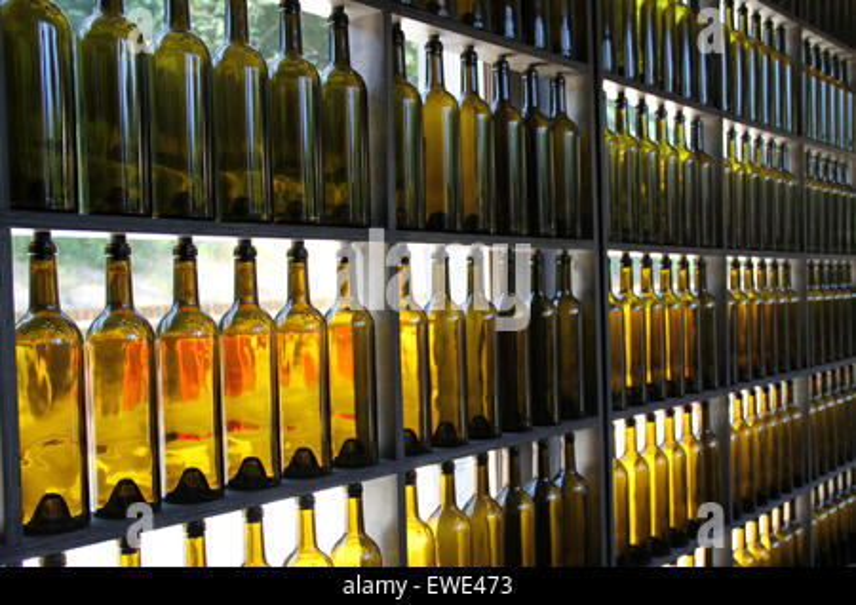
How long is the green glass bottle at (345, 132) from one end to the other?
Options: 0.3 m | 1.0 m | 0.5 m | 1.8 m
0.3 m
Is the breadth of the green glass bottle at (345, 132) smaller than 0.1 m?
Options: No | Yes
Yes
